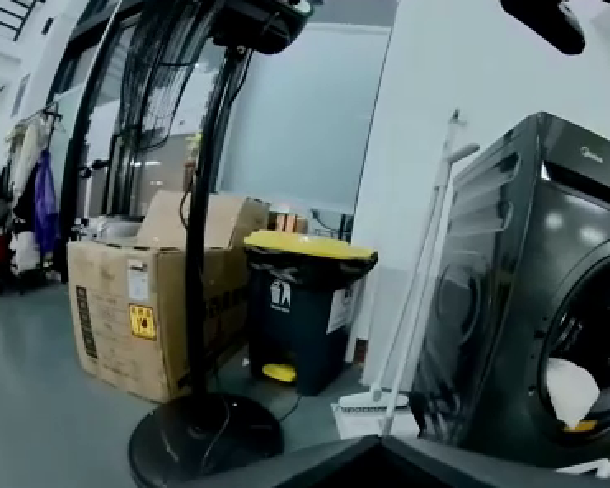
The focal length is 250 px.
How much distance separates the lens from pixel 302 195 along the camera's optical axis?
152.8 cm

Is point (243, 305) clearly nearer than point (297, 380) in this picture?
No

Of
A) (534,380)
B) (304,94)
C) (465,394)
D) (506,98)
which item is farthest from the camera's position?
(304,94)

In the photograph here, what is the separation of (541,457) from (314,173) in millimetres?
1584

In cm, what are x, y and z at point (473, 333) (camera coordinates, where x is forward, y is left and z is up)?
(38.8, -32.6, -16.5)

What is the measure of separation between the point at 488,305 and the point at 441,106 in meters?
1.015

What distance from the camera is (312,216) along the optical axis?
157.4 centimetres

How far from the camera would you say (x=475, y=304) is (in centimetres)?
41.4

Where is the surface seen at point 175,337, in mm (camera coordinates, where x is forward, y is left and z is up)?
(716, 403, -257)

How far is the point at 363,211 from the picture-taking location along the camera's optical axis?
1.066 meters

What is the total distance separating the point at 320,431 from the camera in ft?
2.042

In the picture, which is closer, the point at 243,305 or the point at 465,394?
the point at 465,394

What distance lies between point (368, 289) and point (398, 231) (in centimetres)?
28.4

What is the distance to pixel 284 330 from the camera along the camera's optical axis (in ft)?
2.796

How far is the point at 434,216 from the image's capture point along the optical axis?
56.9 centimetres

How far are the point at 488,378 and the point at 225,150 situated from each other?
179.1 cm

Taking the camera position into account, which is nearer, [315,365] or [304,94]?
[315,365]

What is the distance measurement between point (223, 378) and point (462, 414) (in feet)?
2.828

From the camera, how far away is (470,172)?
589 mm

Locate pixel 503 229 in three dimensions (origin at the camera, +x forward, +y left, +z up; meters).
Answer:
(0.358, -0.342, 0.044)

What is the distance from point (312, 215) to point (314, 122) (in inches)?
21.60

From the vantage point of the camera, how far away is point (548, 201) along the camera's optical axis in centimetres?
27.0

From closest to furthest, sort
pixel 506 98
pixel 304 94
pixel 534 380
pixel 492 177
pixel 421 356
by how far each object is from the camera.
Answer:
pixel 534 380 < pixel 492 177 < pixel 421 356 < pixel 506 98 < pixel 304 94
